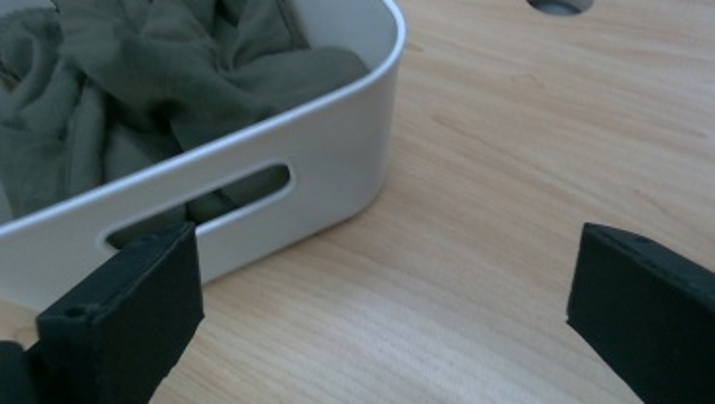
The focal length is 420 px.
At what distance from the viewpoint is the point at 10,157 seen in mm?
167

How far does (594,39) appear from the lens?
29.6cm

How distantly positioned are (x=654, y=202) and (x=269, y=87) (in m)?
0.209

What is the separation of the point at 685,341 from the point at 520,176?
179 millimetres

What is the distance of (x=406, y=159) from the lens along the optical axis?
9.73 inches

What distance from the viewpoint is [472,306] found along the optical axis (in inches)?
7.81

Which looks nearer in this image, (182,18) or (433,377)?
(433,377)

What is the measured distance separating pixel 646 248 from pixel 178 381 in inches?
7.35

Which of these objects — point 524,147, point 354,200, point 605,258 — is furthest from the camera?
point 524,147

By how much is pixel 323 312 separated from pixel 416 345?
4.6 centimetres

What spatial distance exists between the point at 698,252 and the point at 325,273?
0.183 m

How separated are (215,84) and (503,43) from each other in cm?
21.1

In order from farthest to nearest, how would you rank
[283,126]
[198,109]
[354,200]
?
1. [354,200]
2. [198,109]
3. [283,126]

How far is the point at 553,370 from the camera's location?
7.15 inches

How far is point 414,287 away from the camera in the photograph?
0.205 metres

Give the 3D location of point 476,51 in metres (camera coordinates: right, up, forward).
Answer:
(0.082, 0.104, 0.295)

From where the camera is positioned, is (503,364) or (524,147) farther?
(524,147)

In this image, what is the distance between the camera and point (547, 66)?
0.283 meters

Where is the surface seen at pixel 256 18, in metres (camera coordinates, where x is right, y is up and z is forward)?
(-0.059, 0.107, 0.244)

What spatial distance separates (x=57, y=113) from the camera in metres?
0.175

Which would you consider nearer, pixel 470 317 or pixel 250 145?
pixel 250 145

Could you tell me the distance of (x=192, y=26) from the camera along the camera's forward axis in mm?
215

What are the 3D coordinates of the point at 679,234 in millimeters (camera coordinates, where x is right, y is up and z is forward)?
(162, -17, 213)
